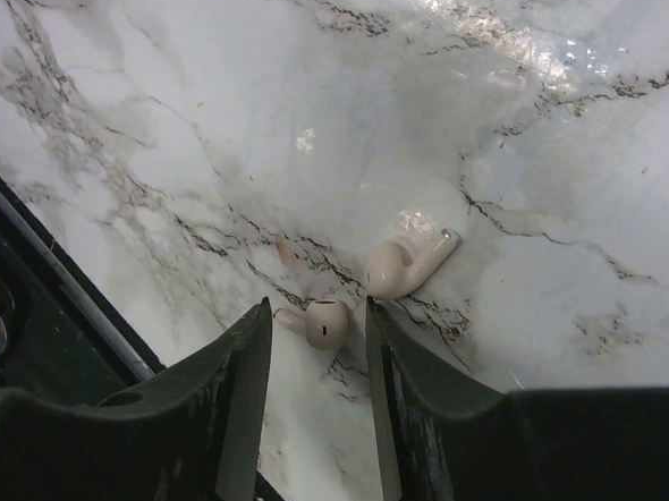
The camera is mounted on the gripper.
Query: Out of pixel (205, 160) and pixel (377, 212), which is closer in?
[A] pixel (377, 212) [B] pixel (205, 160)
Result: A
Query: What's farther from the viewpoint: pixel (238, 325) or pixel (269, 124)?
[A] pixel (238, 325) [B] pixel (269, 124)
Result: B
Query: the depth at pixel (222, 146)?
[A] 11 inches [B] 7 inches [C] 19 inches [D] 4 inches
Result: B
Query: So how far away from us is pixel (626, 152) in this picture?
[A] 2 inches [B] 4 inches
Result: B
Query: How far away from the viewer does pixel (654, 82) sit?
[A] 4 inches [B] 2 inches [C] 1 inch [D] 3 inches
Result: A
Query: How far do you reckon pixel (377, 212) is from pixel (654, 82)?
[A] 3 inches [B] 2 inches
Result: A
